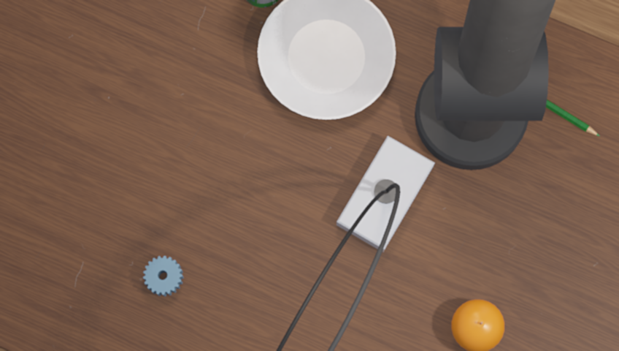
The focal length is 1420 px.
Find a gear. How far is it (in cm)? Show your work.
Position in the image: (158, 270)
Opposite edges: (160, 295), (165, 256)
Span in the image = √((165 - 160)² + (295 - 256)²) = 39 px
Physical span ≈ 4.7 cm
Depth = focal length · physical span / span in the image = 1420 · 4.7 / 39 = 171.1 cm
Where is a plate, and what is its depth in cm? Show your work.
Position in the image: (326, 55)
Opposite edges: (258, 59), (394, 59)
Span in the image = 394 - 258 = 136 px
Physical span ≈ 17.0 cm
Depth = focal length · physical span / span in the image = 1420 · 17.0 / 136 = 177.5 cm
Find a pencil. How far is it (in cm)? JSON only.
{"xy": [570, 118], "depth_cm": 177.3}
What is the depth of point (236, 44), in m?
1.802
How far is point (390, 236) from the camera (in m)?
1.725
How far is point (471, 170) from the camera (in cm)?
176.4
